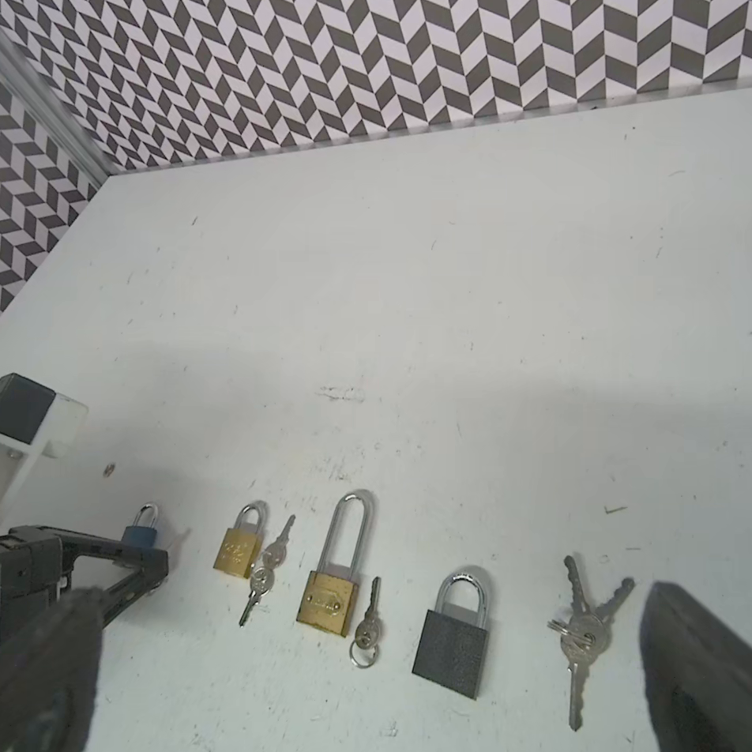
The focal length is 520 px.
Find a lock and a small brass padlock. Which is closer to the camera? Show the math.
Lock: pixel (449, 655), depth ≈ 25.6 cm
Small brass padlock: pixel (244, 536), depth ≈ 34.2 cm
Compare the depths: 25.6 < 34.2
Closer: lock
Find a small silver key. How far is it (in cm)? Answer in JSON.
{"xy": [586, 632], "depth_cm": 24.5}
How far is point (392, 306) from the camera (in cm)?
41.3
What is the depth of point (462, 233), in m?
0.426
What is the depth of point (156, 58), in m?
0.622
